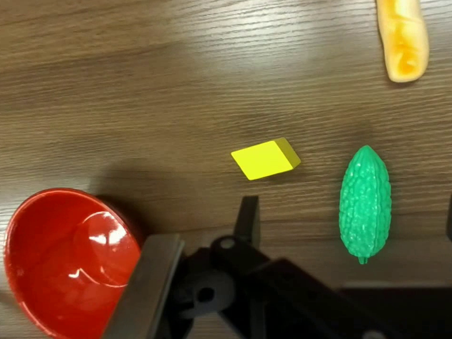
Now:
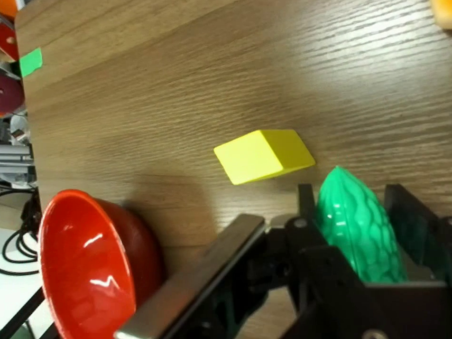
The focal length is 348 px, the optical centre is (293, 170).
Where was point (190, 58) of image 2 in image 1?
[184, 71]
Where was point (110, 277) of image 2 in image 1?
[82, 268]
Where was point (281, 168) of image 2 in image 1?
[291, 168]
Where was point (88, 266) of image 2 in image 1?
[57, 260]
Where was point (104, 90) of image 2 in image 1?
[72, 88]
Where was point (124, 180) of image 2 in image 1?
[100, 175]
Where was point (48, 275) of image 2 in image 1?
[14, 274]
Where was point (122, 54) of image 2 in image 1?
[99, 57]
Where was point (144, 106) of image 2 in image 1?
[127, 108]
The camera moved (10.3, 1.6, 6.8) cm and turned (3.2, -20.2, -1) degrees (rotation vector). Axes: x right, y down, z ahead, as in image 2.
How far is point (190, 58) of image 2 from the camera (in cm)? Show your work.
In image 1: (184, 71)
Lens distortion: small
With the camera's turn undone = (184, 71) rotated by (-3.2, 20.2, 1) degrees = (312, 95)
Parallax in x = 312 - 190 = 122 px
Pixels from centre = 312 - 293 = 19 px
Depth = (focal length * move right - pixels from centre * move ahead) / parallax = (348 * 10.3 - 19 * 6.8) / 122 = (3584.4 - 129.2) / 122 = 3455.2 / 122 = 28.3 cm
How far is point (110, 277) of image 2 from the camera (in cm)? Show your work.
In image 1: (82, 268)
Lens distortion: small
With the camera's turn undone = (82, 268) rotated by (-3.2, 20.2, 1) degrees = (222, 273)
Parallax in x = 222 - 110 = 112 px
Pixels from centre = 222 - 293 = -71 px
Depth = (focal length * move right - pixels from centre * move ahead) / parallax = (348 * 10.3 - (-71) * 6.8) / 112 = (3584.4 - (-482.8)) / 112 = 4067.2 / 112 = 36.3 cm
